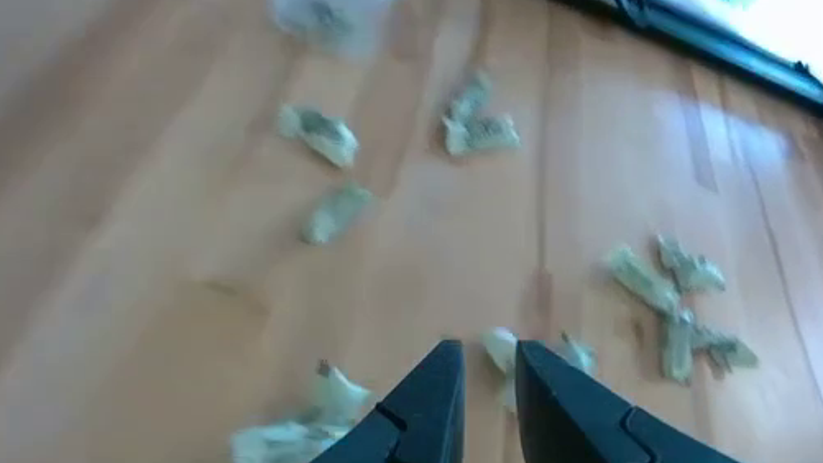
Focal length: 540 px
(1) To set a cup at the far right of the pair in the image, next to which object should it go, the pale green sachet at column 342, row 206 or the green-and-white Stevia sachet at column 648, row 286?
Solution: the green-and-white Stevia sachet
(2) Sorting the green-and-white Stevia sachet at column 648, row 286 and the pale green sachet at column 342, row 206 by pixel x in descending order, which comes first, the green-and-white Stevia sachet at column 648, row 286 or the pale green sachet at column 342, row 206?
Solution: the green-and-white Stevia sachet
